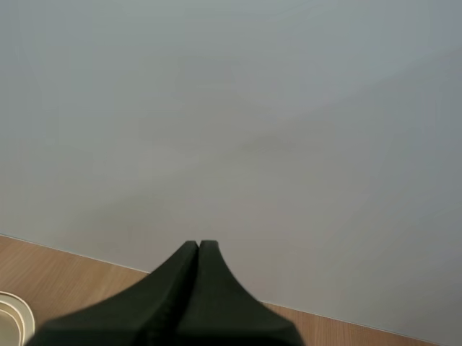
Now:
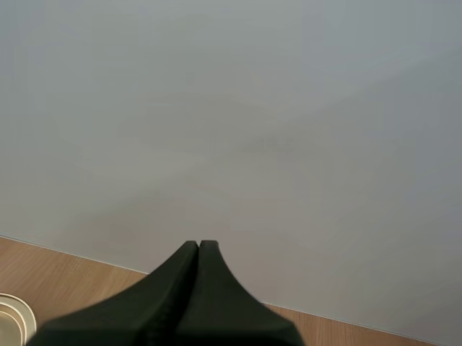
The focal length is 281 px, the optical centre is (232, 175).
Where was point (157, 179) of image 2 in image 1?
[156, 178]
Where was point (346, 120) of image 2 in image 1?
[346, 119]
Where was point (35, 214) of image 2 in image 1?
[34, 212]
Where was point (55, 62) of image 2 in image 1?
[54, 59]
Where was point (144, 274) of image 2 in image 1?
[144, 274]
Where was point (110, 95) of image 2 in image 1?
[108, 93]
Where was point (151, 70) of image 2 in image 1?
[150, 68]
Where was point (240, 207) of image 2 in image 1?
[239, 206]
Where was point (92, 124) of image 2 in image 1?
[91, 122]
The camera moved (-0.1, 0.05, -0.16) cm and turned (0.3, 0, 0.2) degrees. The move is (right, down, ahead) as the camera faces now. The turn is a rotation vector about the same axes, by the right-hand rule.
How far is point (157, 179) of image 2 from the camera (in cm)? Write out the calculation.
In image 1: (156, 178)
Lens distortion: small
With the camera's turn undone = (156, 178) rotated by (-0.3, 0, -0.2) degrees = (156, 180)
Shift in x = 156 - 157 = -1 px, too small to triangulate
Depth by eye: about 35.3 cm
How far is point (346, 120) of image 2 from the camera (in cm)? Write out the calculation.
In image 1: (346, 119)
Lens distortion: small
With the camera's turn undone = (346, 119) rotated by (-0.3, 0, -0.2) degrees = (346, 120)
Shift in x = 346 - 346 = 0 px, too small to triangulate
Depth by eye: about 26.4 cm
